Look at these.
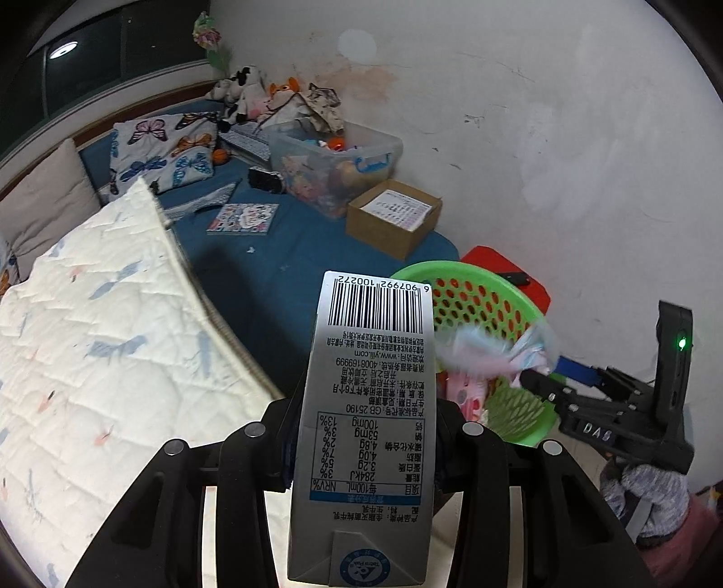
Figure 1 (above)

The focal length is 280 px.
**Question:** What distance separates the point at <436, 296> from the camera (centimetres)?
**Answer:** About 40.2 cm

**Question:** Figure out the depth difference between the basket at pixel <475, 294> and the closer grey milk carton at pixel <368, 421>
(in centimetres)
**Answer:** About 31.6 cm

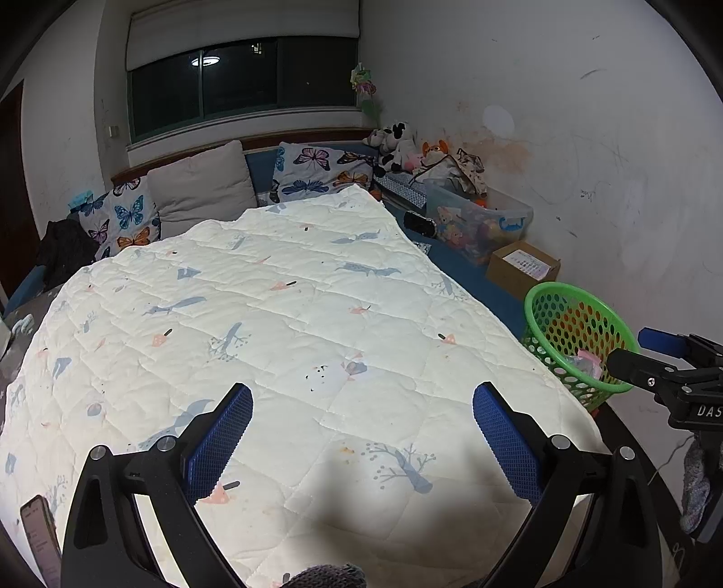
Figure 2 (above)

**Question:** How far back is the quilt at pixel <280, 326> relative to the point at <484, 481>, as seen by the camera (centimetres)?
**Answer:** About 13.4 cm

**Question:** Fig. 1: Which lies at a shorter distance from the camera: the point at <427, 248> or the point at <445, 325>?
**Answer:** The point at <445, 325>

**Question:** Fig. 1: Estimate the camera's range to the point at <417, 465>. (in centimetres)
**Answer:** About 7.1 cm

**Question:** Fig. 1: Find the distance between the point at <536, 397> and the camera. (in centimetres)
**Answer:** About 30.1 cm

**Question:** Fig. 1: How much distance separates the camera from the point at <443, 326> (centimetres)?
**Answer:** About 44.9 cm

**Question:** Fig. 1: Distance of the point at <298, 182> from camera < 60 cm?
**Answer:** No

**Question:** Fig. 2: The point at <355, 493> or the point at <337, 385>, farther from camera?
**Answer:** The point at <337, 385>

